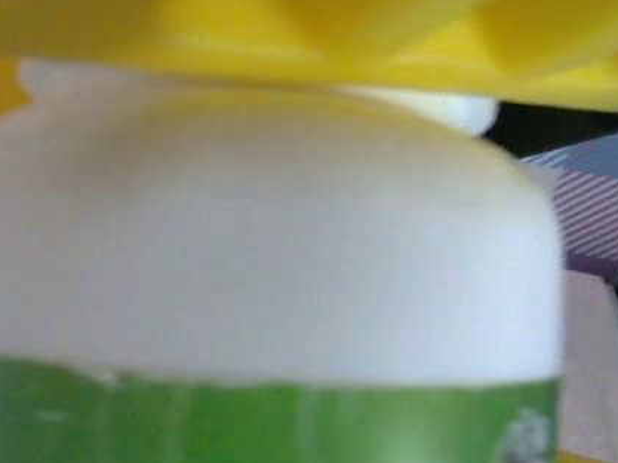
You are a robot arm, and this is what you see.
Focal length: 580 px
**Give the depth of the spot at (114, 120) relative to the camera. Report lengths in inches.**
2.0

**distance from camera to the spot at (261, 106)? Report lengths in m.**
0.050

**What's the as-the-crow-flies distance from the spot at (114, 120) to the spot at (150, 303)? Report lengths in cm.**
1.7

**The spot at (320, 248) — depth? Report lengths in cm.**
4.7

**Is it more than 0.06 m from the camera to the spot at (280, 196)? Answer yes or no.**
No

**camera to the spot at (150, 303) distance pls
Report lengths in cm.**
4.5

